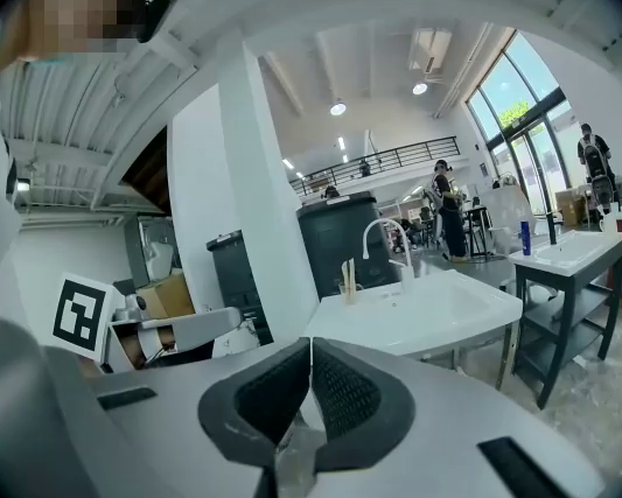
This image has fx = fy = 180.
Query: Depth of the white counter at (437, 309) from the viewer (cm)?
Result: around 50.2 centimetres
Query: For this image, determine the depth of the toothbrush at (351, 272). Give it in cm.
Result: around 77.4 centimetres
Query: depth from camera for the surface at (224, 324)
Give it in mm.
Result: around 157 millimetres
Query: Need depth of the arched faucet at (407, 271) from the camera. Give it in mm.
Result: around 728 millimetres
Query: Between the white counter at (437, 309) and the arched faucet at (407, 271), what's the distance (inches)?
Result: around 9.8 inches
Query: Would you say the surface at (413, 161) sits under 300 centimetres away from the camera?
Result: no
